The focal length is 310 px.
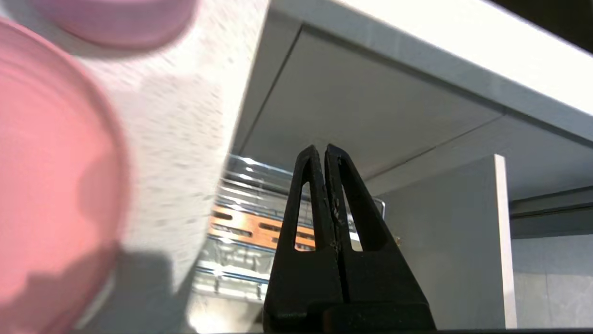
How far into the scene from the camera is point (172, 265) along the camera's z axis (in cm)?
19.0

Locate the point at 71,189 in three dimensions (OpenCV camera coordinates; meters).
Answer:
(-0.132, 0.013, 0.182)

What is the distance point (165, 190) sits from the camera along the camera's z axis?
203mm

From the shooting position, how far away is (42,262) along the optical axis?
0.550 feet

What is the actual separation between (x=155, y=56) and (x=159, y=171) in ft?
0.290

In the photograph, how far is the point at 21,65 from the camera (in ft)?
0.613

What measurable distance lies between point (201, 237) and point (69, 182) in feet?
0.272

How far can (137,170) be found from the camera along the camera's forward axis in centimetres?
20.1

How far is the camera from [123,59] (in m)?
0.222

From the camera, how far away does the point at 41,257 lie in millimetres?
168

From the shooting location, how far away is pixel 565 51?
366 mm

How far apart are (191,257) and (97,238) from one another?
0.053 metres

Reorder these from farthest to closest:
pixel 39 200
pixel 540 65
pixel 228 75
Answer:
pixel 540 65
pixel 228 75
pixel 39 200

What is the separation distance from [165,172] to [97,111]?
54 millimetres

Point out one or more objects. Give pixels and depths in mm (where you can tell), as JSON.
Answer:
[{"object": "rack", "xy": [246, 218]}, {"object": "plate", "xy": [42, 161], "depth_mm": 182}]

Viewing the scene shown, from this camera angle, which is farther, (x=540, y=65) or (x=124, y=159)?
(x=540, y=65)

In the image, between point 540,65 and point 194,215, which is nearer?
point 194,215

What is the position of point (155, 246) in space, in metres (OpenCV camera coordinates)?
(-0.087, 0.049, 0.191)
